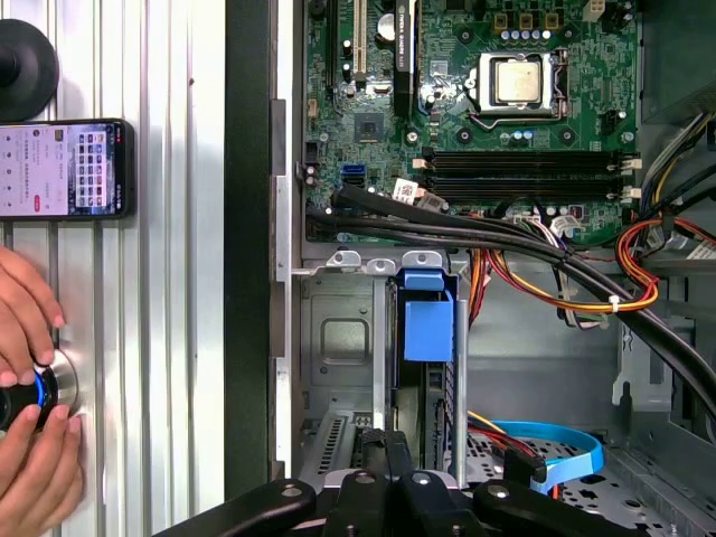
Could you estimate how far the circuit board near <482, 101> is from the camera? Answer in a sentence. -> It's roughly 32.5 centimeters from the lens.
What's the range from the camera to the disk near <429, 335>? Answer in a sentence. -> I'd say 19.3 centimeters.
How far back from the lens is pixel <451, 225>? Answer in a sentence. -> It's about 26.4 centimeters away.
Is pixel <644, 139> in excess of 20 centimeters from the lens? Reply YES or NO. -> YES
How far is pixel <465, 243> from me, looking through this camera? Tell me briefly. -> About 26.4 centimeters from the camera.
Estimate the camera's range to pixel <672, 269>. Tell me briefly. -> Somewhere near 28.1 centimeters.
